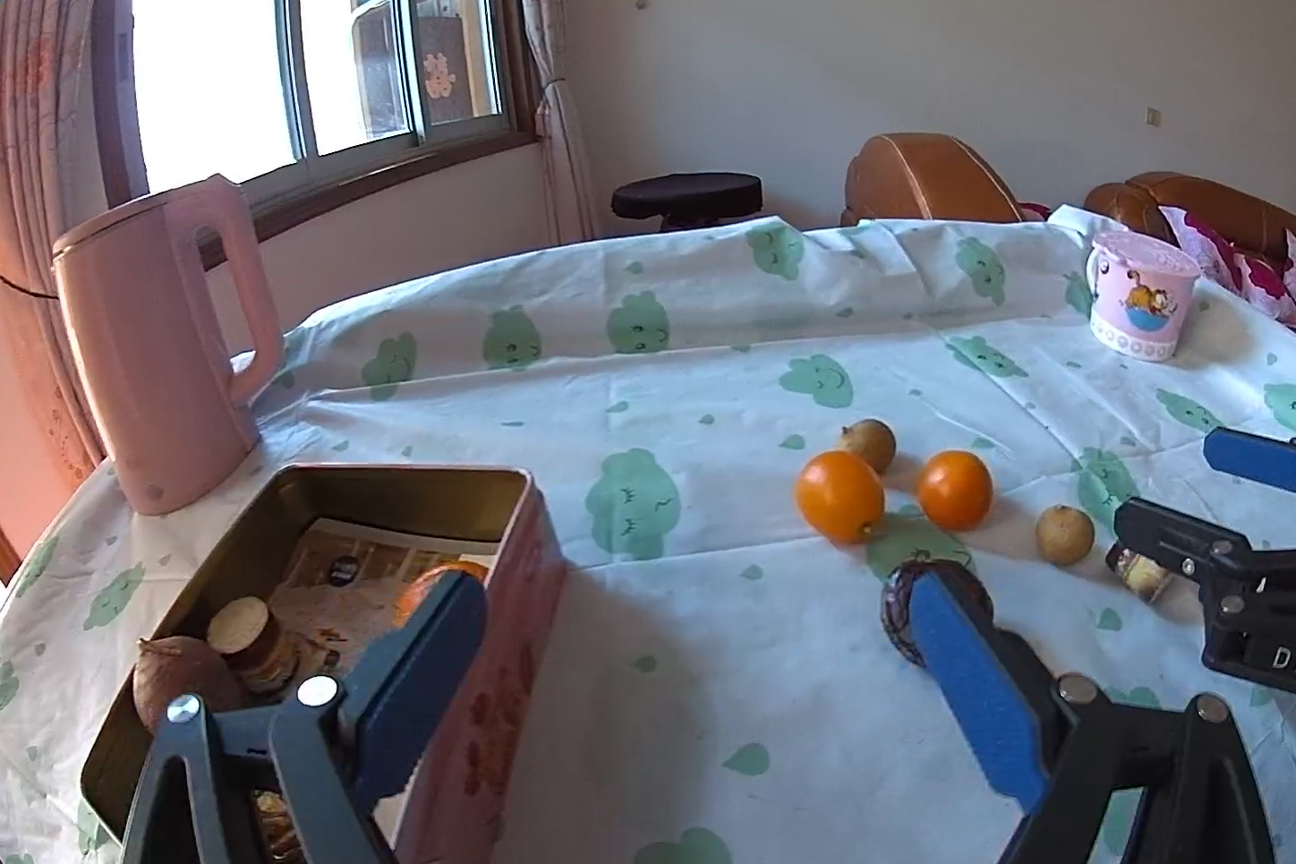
Along the camera's left-right direction, which way would the pink cartoon cup have to move to get closer to the orange seen at column 838, row 491: right or left? Return JSON. Answer: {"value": "left"}
Does nudging the pink cartoon cup on its left side, as the camera sees it, move it closer or farther, relative to the orange seen at column 838, row 491? Return JSON. Answer: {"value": "farther"}
